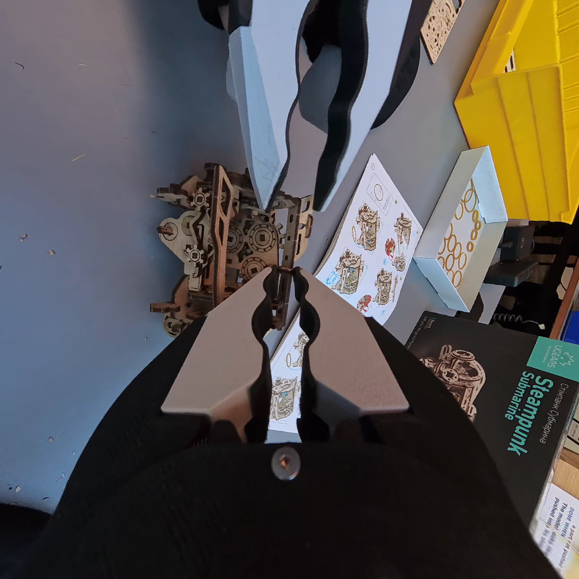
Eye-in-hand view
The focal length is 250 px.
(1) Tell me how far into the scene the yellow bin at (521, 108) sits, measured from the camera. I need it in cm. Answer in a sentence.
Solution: The estimated depth of the yellow bin at (521, 108) from the camera is 29.6 centimeters.
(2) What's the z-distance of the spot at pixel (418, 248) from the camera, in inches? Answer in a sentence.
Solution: The camera sees the spot at pixel (418, 248) at a depth of 13.4 inches.
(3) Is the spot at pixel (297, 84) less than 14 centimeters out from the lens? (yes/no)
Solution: Yes
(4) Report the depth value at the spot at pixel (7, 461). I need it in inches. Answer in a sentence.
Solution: The spot at pixel (7, 461) is at a depth of 5.6 inches.
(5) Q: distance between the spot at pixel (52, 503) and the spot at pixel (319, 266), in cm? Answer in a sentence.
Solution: The direct distance between the spot at pixel (52, 503) and the spot at pixel (319, 266) works out to 25.7 centimeters.
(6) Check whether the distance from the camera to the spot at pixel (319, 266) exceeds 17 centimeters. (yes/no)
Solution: Yes
